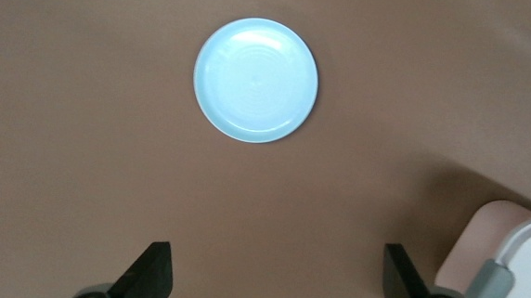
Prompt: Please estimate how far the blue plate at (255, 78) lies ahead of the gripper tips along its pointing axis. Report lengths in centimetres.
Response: 39.7cm

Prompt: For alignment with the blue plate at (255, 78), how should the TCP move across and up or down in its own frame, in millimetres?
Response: left by 58mm; up by 103mm

